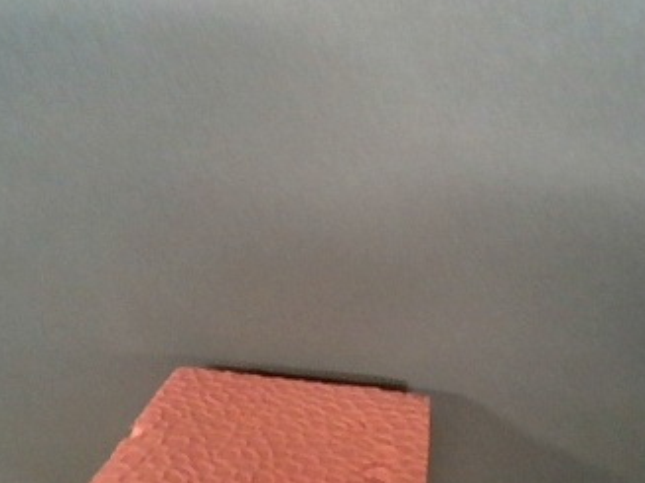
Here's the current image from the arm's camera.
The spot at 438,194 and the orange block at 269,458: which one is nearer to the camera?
The orange block at 269,458.
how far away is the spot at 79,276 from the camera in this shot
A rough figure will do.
0.19 m.
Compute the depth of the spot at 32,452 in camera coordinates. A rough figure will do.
0.20 m.
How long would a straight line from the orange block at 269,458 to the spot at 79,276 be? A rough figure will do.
0.07 m.
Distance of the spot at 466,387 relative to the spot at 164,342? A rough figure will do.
0.07 m.
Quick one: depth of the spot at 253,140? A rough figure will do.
0.17 m.
